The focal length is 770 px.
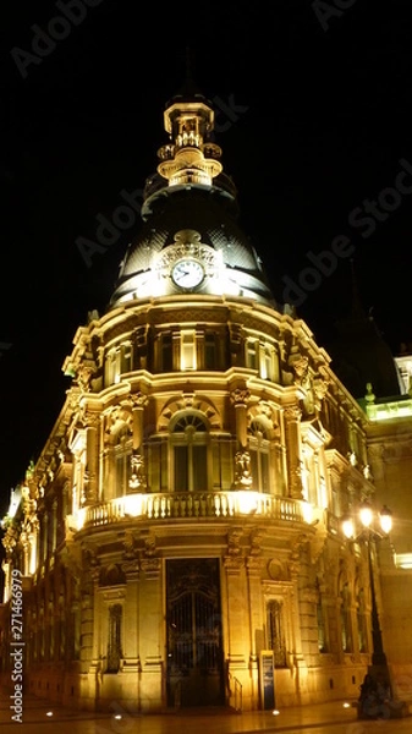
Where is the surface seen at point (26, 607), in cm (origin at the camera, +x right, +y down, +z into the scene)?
(-1121, 1499, 4834)

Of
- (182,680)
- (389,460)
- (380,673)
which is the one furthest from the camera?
(389,460)

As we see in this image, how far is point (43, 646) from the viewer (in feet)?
135

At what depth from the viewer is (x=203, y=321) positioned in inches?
1257

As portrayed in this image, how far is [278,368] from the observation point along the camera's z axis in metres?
33.3

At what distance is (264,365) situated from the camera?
32.9 metres

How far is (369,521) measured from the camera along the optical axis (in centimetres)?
2312

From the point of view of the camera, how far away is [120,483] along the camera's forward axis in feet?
101

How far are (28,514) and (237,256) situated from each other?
2599 centimetres

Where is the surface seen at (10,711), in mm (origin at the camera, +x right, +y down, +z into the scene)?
(-7310, 12861, 28953)

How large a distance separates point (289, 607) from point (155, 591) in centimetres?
541

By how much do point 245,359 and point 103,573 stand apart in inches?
400

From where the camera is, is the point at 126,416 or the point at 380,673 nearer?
the point at 380,673

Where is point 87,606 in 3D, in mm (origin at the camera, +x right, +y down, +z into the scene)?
(-4649, 9370, 30375)

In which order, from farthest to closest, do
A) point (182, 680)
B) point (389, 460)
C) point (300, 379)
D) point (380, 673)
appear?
point (389, 460)
point (300, 379)
point (182, 680)
point (380, 673)

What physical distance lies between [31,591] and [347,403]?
71.6 ft

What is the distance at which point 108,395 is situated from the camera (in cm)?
3198

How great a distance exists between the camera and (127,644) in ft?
91.5

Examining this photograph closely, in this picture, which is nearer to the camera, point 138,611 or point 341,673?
point 138,611

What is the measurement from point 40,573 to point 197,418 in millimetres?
18910

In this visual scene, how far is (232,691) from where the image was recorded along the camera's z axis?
87.2 ft

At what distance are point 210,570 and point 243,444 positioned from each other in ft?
16.0

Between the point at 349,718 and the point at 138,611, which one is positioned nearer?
the point at 349,718
